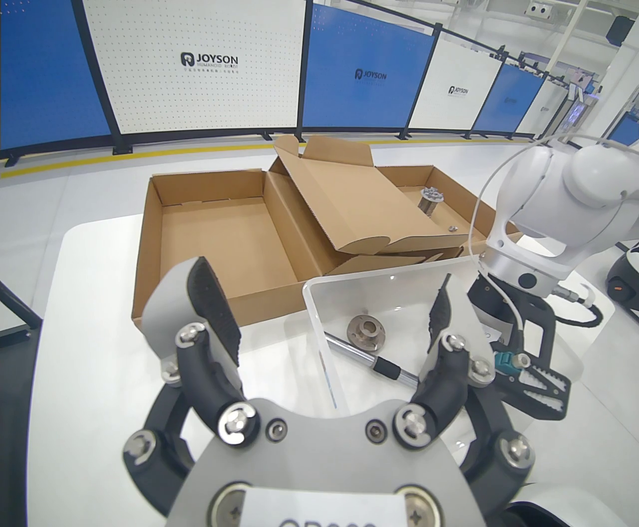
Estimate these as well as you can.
what depth is the spot at column 140, row 408 at
Answer:
265 mm.
what depth is the spot at column 186, row 45 at
Answer:
1359 mm.
what depth is the spot at column 518, row 94 at
Answer:
2867 mm.
